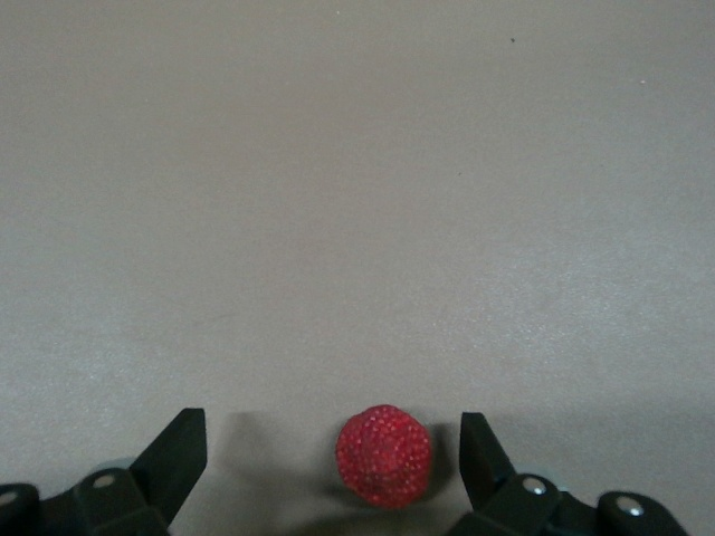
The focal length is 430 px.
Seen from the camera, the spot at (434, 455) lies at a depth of 0.150 m.
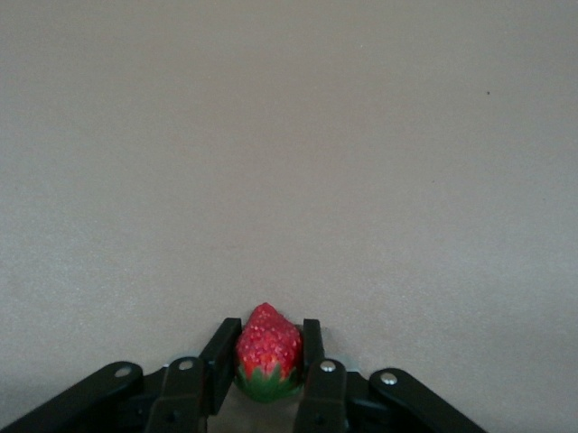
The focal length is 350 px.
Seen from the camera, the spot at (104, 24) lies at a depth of 0.223 m.
